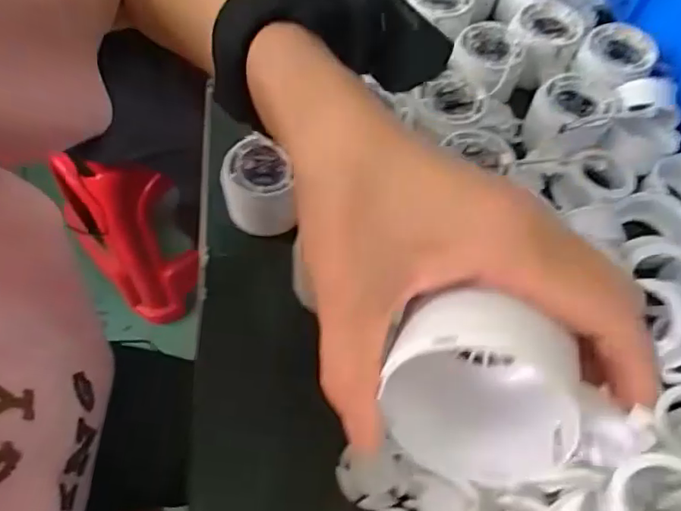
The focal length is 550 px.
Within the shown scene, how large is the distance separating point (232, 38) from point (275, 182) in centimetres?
17.2

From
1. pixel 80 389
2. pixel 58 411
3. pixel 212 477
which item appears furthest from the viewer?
pixel 212 477

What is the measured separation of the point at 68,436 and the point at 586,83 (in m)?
0.43

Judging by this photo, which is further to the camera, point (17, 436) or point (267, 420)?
point (267, 420)

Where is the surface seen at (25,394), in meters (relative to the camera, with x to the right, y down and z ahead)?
(-0.138, 0.061, 0.234)

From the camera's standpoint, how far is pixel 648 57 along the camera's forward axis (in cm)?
45.8

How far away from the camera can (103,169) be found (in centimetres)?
83.3

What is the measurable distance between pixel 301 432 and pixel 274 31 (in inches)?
12.35

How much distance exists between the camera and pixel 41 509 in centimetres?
24.3

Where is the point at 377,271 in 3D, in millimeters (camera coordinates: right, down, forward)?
(11, 5, 172)

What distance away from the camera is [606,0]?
0.53 metres

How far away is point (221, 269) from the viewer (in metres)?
0.42

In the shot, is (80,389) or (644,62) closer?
(80,389)

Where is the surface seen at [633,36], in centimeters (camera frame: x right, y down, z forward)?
(23.6, -17.7, 46.7)

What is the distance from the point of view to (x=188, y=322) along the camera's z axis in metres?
1.15

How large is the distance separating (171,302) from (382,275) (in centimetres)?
100.6

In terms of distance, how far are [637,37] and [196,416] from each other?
469mm

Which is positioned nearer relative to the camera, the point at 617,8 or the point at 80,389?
the point at 80,389

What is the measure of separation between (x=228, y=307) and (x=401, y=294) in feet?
0.90

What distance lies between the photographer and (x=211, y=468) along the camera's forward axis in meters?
0.43

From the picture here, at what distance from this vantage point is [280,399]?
1.423ft

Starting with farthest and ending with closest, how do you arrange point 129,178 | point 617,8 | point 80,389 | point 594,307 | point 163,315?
point 163,315 → point 129,178 → point 617,8 → point 80,389 → point 594,307

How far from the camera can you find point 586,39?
468 mm
